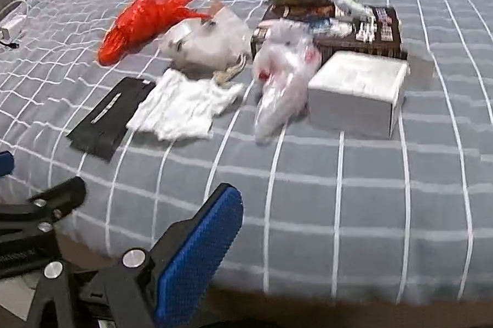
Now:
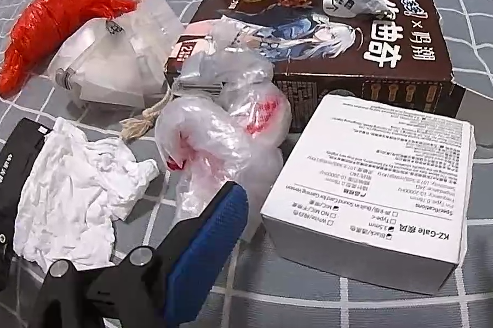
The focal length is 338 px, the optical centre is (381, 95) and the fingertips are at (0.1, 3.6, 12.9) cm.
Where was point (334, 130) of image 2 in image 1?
[341, 62]
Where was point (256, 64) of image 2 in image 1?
[305, 36]
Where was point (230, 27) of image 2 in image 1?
[286, 23]
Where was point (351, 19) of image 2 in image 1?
[350, 21]
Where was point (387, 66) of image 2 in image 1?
[367, 41]
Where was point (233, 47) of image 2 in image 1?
[291, 29]
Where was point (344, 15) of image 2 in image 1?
[346, 19]
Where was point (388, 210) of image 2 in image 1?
[363, 84]
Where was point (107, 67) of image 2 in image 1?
[207, 42]
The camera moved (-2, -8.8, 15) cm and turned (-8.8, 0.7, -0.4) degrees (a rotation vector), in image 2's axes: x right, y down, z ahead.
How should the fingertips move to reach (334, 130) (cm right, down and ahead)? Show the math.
In image 1: (341, 62)
Lens distortion: small
With the camera's turn undone = (341, 62) rotated by (8.8, -0.7, 0.4) degrees = (336, 8)
Disparity in y = 8 − 130 = -122 px
Pixels from centre = 8 − 95 = -87 px
Depth = (focal length × move down − pixels from centre × move ahead) ÷ disparity = (338 × (-8.8) − (-87) × 15) ÷ (-122) = (-2974.4 − (-1305)) ÷ (-122) = -1669.4 ÷ (-122) = 13.7 cm
Right of the camera = (x − centre x) × depth ÷ focal length = (334 − 381) × 13.7 ÷ 338 = -1.9 cm
Down from the camera = (y − centre y) × depth ÷ focal length = (130 − 95) × 13.7 ÷ 338 = 1.4 cm
Offset = (right, down, depth) − fingertips = (-1.9, 1.4, 13.7) − (0.1, 3.6, 12.9) = (-2.0, -2.2, 0.8) cm
Between the fingers? no
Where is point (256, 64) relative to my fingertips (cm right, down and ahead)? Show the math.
In image 1: (305, 36)
Lens distortion: small
With the camera's turn undone = (305, 36) rotated by (8.8, -0.7, 0.4) degrees = (298, -20)
Disparity in y = -20 − 64 = -84 px
Pixels from centre = -20 − 95 = -115 px
Depth = (focal length × move down − pixels from centre × move ahead) ÷ disparity = (338 × (-8.8) − (-115) × 15) ÷ (-84) = (-2974.4 − (-1725)) ÷ (-84) = -1249.4 ÷ (-84) = 14.9 cm
Right of the camera ≈ -5.8 cm
Down from the camera ≈ -1.4 cm
Offset = (right, down, depth) − fingertips = (-5.8, -1.4, 14.9) − (0.1, 3.6, 12.9) = (-5.9, -5.0, 2.0) cm
Between the fingers? no
